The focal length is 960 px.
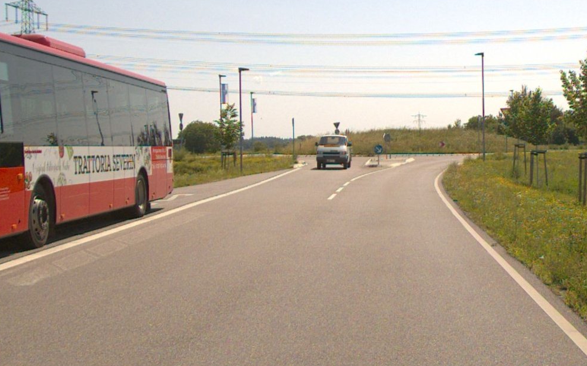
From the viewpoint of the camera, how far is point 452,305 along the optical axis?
353 inches

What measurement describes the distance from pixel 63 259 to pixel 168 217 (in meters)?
7.00

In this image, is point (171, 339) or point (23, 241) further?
point (23, 241)

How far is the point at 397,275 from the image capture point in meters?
11.0

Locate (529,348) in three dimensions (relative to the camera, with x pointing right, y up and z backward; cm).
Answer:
(175, -118, -703)

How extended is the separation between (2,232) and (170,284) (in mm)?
3705

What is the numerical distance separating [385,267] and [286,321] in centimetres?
357

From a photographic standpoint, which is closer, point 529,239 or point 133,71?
point 529,239

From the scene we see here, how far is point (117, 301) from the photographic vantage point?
31.2ft

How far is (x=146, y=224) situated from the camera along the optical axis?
18.5m

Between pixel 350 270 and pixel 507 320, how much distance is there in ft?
11.3

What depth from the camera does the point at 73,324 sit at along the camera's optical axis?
822 cm

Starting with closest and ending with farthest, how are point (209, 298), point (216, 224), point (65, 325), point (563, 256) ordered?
1. point (65, 325)
2. point (209, 298)
3. point (563, 256)
4. point (216, 224)

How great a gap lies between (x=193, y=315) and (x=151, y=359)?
168 cm

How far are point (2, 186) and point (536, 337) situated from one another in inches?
321

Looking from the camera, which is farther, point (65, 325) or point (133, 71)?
point (133, 71)

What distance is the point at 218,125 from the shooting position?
55.8 m

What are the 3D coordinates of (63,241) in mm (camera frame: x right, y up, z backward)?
(-3565, -869, -15534)

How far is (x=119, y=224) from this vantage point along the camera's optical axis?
18698 millimetres

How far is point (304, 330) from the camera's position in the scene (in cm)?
785

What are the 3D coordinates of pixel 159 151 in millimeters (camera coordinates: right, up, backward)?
(-3006, 683, -22251)

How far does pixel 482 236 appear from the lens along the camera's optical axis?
51.4 feet

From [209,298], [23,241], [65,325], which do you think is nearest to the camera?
[65,325]
